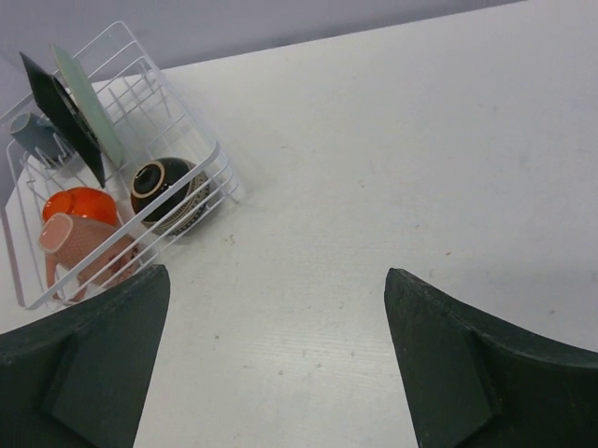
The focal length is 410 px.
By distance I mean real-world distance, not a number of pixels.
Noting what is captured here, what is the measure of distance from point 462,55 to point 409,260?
0.294 meters

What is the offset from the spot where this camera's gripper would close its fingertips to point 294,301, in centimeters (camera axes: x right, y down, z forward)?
(0.4, 7.1, 32.1)

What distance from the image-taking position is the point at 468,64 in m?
0.527

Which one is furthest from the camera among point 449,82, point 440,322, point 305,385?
point 449,82

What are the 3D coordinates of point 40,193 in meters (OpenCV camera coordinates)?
(-0.480, -0.056, 0.730)

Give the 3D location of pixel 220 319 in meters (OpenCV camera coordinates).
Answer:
(-0.095, 0.117, 0.491)

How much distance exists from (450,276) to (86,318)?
392mm

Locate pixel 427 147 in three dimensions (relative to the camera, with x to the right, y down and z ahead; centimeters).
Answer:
(15.6, -9.2, 49.7)

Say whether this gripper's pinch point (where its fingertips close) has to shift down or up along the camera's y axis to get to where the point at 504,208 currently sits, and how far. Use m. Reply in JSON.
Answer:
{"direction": "up", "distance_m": 0.034}

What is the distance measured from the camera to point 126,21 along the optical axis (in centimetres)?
68.6

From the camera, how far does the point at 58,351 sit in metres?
0.074

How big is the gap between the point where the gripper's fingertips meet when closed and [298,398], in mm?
318

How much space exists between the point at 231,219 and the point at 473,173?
307 millimetres

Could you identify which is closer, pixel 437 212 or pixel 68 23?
pixel 437 212

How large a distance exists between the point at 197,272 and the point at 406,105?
352mm

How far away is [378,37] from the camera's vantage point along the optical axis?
60.3 cm

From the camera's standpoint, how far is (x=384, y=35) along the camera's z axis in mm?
600

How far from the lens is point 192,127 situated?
0.659m

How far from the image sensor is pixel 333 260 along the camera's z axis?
47.4 centimetres

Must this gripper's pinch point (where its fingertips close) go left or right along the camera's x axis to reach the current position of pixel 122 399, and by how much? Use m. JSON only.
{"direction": "left", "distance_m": 0.038}

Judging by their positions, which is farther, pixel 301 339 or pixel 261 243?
pixel 261 243

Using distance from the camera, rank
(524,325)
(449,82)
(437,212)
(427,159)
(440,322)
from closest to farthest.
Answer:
(440,322) → (524,325) → (437,212) → (427,159) → (449,82)

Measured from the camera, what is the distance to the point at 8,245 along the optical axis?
1.683 ft

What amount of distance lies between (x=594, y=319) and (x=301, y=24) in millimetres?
551

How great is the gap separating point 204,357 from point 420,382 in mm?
410

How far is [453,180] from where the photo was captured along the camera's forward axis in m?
0.466

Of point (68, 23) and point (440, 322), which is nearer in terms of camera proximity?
point (440, 322)
